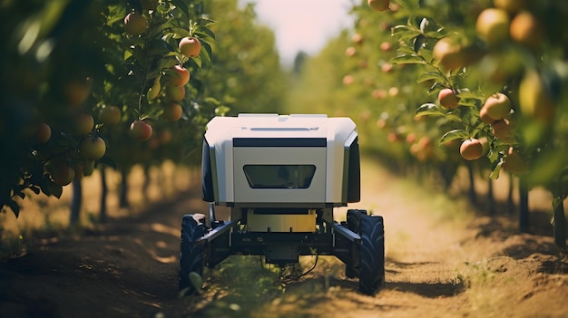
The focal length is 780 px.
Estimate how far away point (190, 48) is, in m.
7.145
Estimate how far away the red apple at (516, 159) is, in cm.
698.8
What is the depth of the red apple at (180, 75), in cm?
732.0
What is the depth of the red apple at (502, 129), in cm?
645.3
